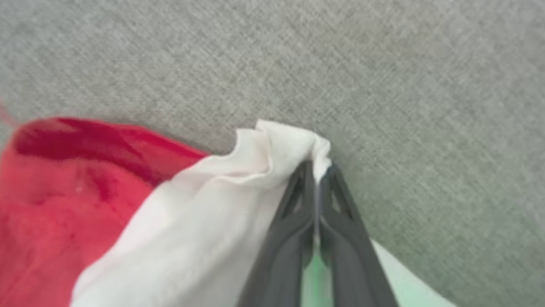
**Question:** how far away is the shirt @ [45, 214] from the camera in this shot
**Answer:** 9.6 centimetres

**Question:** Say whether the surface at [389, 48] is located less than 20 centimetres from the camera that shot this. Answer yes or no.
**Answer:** Yes

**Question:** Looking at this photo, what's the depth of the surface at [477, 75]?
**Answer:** 9.1 centimetres

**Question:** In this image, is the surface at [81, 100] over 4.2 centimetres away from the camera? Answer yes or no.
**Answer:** Yes

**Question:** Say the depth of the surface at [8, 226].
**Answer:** 9.6 centimetres

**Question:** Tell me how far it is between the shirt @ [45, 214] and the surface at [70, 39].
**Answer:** 4.9 centimetres

